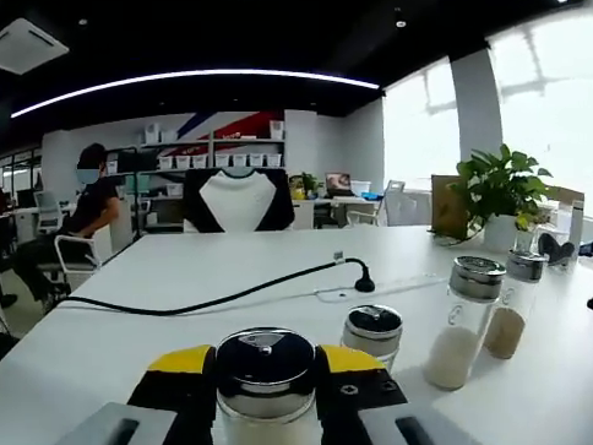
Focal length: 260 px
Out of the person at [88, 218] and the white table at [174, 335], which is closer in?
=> The white table.
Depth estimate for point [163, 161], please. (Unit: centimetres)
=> 448.6 cm.
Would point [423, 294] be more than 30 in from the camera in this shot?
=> No.
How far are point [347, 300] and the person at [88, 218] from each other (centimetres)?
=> 167.5 cm.
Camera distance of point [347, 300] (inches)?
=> 15.9 in.
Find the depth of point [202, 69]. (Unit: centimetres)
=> 297.8 cm.
